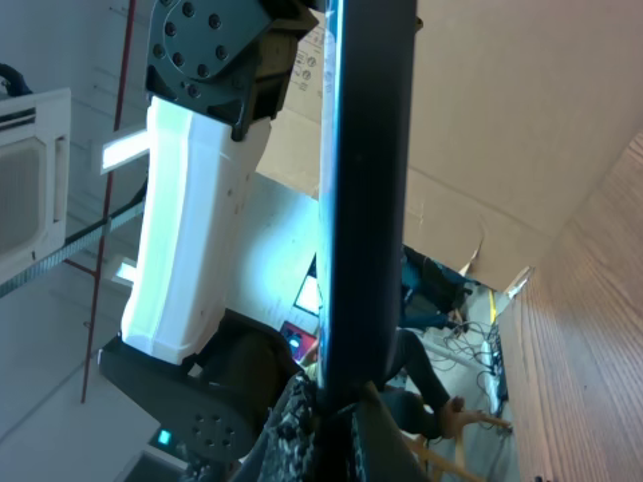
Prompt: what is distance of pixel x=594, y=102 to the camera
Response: 67.3 centimetres

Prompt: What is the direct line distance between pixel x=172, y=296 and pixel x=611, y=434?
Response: 46.7 centimetres

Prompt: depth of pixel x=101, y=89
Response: 330.5 centimetres

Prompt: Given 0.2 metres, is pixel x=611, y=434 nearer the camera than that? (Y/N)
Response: N

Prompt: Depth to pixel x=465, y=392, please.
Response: 294.2 centimetres

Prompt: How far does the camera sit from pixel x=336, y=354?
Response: 7.6 centimetres

